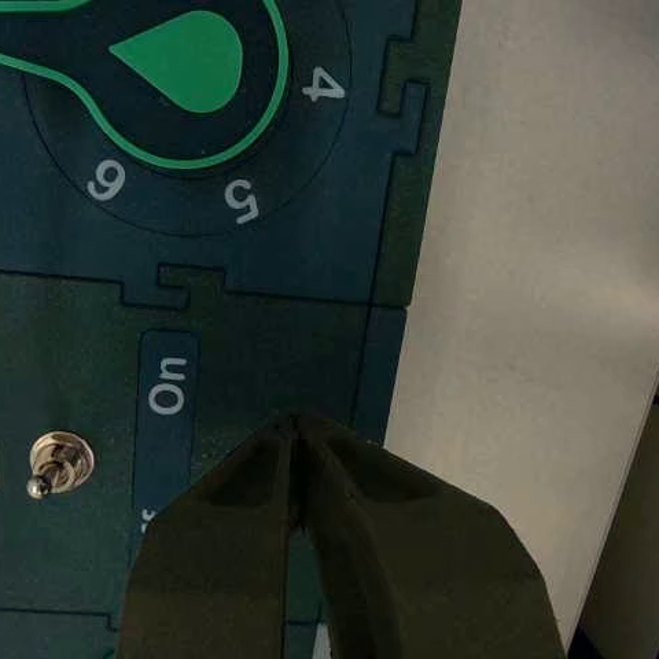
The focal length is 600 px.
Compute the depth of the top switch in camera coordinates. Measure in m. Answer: 0.154 meters.
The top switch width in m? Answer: 0.017 meters.
